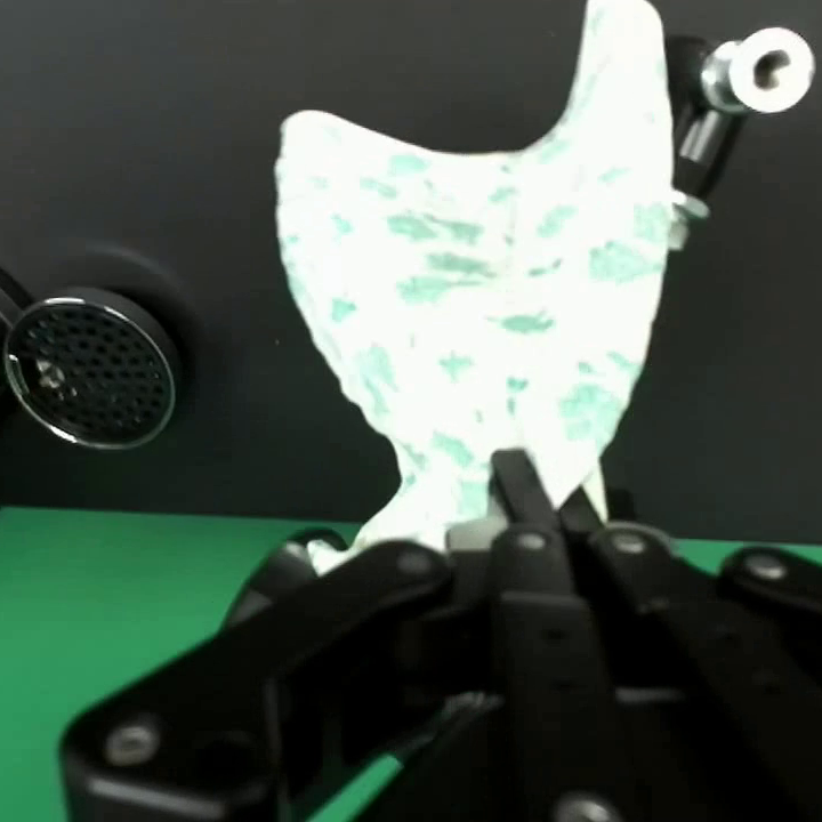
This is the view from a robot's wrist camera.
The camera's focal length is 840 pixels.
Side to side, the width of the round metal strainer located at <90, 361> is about 8.9 centimetres.
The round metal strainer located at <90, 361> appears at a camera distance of 43.1 centimetres.
